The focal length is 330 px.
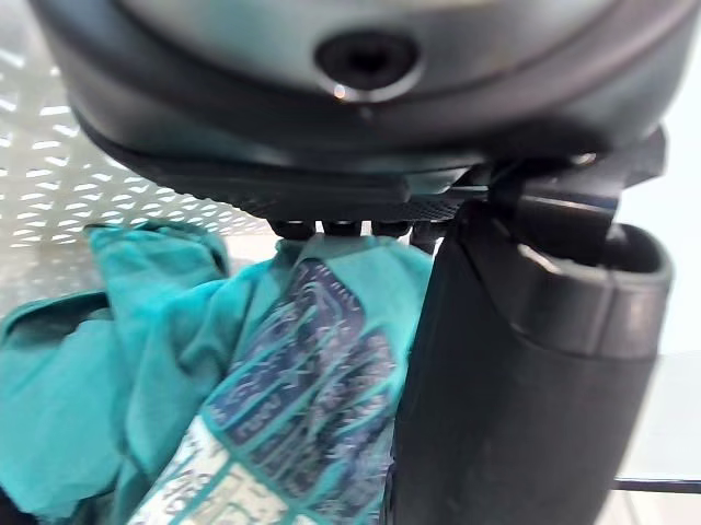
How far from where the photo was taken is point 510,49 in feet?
0.14

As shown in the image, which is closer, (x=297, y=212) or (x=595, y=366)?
(x=595, y=366)

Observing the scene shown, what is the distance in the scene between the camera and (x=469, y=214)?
0.201 feet

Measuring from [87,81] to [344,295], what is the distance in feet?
0.23

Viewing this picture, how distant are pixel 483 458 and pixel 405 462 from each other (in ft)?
0.08

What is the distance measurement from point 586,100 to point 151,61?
0.06 m

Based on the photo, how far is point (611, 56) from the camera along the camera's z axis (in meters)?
0.04

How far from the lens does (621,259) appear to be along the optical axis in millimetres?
58

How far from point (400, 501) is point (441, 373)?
0.149ft

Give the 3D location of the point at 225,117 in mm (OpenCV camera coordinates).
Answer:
(-20, -23, 46)

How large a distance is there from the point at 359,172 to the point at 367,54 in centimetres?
1.7

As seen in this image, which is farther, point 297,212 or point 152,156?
point 297,212

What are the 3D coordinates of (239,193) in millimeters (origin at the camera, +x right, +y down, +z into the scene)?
(-25, -18, 66)

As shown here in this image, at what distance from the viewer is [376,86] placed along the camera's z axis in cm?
4.3

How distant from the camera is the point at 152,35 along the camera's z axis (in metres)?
0.04

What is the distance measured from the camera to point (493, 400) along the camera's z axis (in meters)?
0.06

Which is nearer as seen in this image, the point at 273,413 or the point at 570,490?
the point at 570,490

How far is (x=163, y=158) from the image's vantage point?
0.06 metres

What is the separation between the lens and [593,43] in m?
0.04

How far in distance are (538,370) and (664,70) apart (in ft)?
0.15

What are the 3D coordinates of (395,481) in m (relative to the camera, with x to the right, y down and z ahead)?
(0.008, 0.053, 0.086)
